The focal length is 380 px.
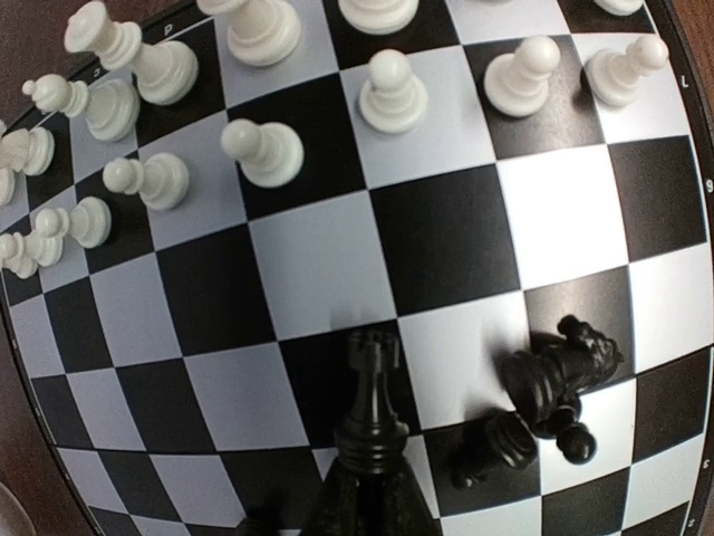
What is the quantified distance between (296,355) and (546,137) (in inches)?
3.30

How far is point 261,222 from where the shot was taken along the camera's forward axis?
9.1 centimetres

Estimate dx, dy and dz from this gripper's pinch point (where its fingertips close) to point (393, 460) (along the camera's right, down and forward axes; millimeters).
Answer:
(5, -11, -13)

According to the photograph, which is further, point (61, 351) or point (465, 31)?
point (61, 351)

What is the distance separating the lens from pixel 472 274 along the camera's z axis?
87 mm

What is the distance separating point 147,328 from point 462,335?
9.0cm

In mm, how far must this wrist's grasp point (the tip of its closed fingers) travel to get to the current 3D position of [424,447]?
16

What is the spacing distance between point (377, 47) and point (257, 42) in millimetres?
30

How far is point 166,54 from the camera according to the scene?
7.8cm

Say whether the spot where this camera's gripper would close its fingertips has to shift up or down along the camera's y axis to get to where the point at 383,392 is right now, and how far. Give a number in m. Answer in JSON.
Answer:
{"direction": "up", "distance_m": 0.028}

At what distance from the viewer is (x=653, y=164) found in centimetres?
7.8

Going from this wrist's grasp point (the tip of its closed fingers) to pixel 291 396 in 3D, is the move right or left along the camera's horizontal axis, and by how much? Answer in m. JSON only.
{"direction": "left", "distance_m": 0.022}

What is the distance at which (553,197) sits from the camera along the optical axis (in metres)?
0.083

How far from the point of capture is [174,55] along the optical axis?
0.079 meters

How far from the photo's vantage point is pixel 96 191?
3.80 inches

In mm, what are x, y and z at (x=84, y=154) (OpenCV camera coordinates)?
(-94, -41, 96)

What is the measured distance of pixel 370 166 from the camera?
0.284ft

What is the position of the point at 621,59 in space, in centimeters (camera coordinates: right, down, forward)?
(6.0, -5.2, 6.5)

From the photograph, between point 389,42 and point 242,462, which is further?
point 242,462

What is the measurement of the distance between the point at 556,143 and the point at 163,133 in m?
0.106

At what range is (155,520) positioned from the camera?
11.3 cm

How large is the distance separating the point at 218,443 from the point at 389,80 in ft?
0.354

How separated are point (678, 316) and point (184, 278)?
0.141 metres

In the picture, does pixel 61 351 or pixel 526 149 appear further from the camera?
pixel 61 351

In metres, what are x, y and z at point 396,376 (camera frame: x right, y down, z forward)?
(0.007, 0.025, 0.093)
